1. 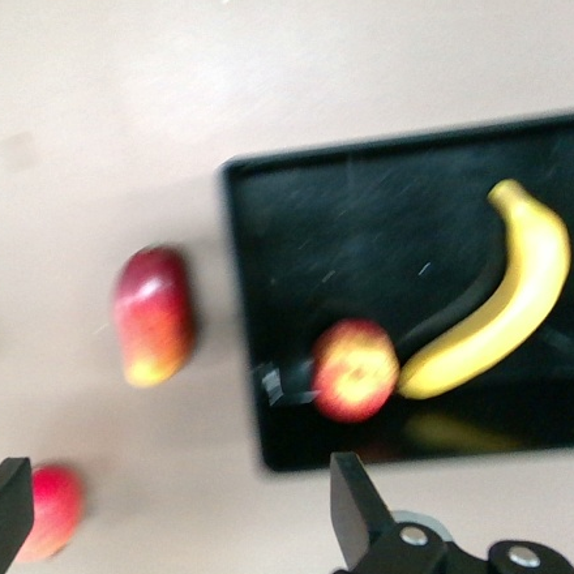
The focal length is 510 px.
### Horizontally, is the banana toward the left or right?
right

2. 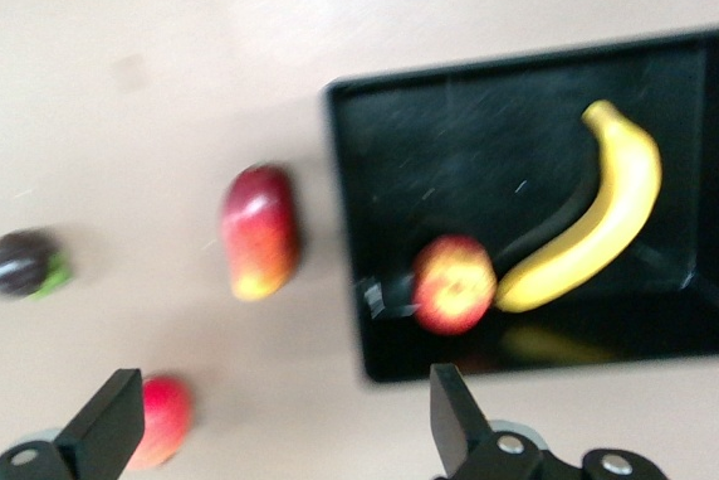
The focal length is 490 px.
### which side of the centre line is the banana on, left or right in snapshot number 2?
right

